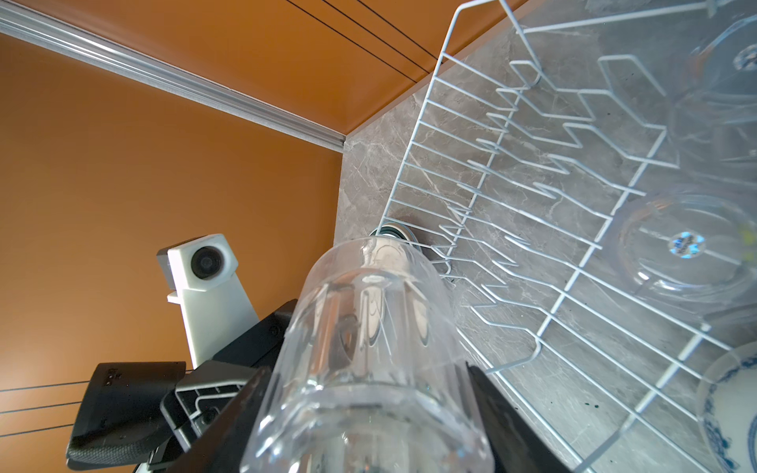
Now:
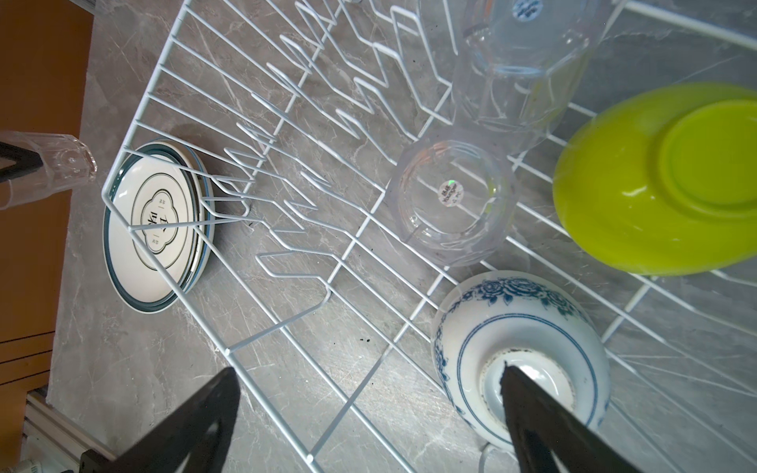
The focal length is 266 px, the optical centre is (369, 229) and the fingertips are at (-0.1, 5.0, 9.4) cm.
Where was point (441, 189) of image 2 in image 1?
[674, 241]
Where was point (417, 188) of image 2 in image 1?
[641, 239]
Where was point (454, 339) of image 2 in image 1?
[737, 416]
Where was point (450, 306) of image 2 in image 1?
[721, 375]
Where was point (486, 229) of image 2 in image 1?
[753, 277]
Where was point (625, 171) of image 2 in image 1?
out of view
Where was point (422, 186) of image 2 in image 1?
[647, 236]
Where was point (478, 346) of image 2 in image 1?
out of view
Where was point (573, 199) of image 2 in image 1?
out of view
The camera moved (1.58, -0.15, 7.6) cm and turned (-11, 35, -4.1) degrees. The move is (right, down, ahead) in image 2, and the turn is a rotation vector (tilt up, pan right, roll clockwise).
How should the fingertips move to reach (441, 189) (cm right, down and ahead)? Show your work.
Same point in image 1: (674, 241)
Lens distortion: small, but non-square pixels can throw off triangulation
Depth: about 14.2 cm
Right of the camera = (x - centre x) * depth / focal length = (441 - 369) * 14.2 / 266 = 3.8 cm
Down from the camera = (y - centre y) * depth / focal length = (189 - 229) * 14.2 / 266 = -2.1 cm
Offset = (right, down, depth) - fingertips = (3.8, -2.1, 14.2) - (-0.1, 5.0, 9.4) = (3.9, -7.1, 4.8) cm
Between the fingers? no
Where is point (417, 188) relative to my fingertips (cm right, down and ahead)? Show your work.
Same point in image 1: (641, 239)
Lens distortion: small, but non-square pixels can throw off triangulation
Depth: about 14.7 cm
Right of the camera: about 2.7 cm
Down from the camera: about -2.1 cm
Offset = (right, down, depth) - fingertips = (2.7, -2.1, 14.7) - (-0.1, 5.0, 9.4) = (2.8, -7.1, 5.3) cm
Between the fingers? no
